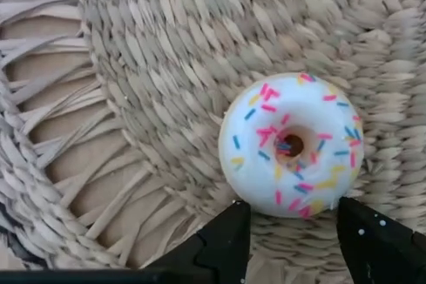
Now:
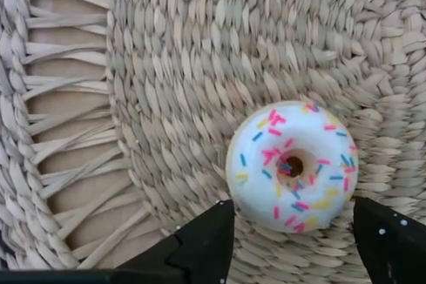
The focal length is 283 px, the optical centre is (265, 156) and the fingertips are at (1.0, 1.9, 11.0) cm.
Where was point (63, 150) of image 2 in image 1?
[51, 116]
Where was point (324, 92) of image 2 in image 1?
[323, 18]
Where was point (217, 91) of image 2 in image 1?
[204, 32]
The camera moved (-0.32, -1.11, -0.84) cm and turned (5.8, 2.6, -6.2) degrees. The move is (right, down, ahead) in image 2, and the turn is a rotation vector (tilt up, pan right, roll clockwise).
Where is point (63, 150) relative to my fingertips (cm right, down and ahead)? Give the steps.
In image 1: (51, 116)
Lens distortion: small
Corrected for the turn = (51, 116) rotated by (-5.8, -2.6, 6.2) degrees = (37, 120)
Parallax in y = 120 − 150 = -30 px
Pixels from centre = 120 − 156 = -36 px
Depth = (focal length × move down − pixels from centre × move ahead) / parallax = (283 × (-1.11) − (-36) × (-0.84)) / (-30) = (-314.13 − 30.24) / (-30) = -344.37 / (-30) = 11.5 cm
Right of the camera = (x − centre x) × depth / focal length = (63 − 265) × 11.5 / 283 = -8.2 cm
Down from the camera = (y − centre y) × depth / focal length = (150 − 156) × 11.5 / 283 = -0.2 cm
Offset = (right, down, depth) − fingertips = (-8.2, -0.2, 11.5) − (1.0, 1.9, 11.0) = (-9.2, -2.1, 0.5) cm
Would closing now pinch that exact spot? no
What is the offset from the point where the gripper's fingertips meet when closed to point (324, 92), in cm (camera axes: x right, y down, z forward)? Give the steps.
In image 1: (323, 18)
Lens distortion: small
Corrected for the turn = (323, 18) rotated by (-5.8, -2.6, 6.2) degrees = (320, 59)
Parallax in y = 59 − 92 = -33 px
Pixels from centre = 59 − 156 = -97 px
Depth = (focal length × move down − pixels from centre × move ahead) / parallax = (283 × (-1.11) − (-97) × (-0.84)) / (-33) = (-314.13 − 81.48) / (-33) = -395.61 / (-33) = 12.0 cm
Right of the camera = (x − centre x) × depth / focal length = (324 − 265) × 12.0 / 283 = 2.5 cm
Down from the camera = (y − centre y) × depth / focal length = (92 − 156) × 12.0 / 283 = -2.7 cm
Offset = (right, down, depth) − fingertips = (2.5, -2.7, 12.0) − (1.0, 1.9, 11.0) = (1.5, -4.6, 1.0) cm
Would closing now pinch that exact spot? no
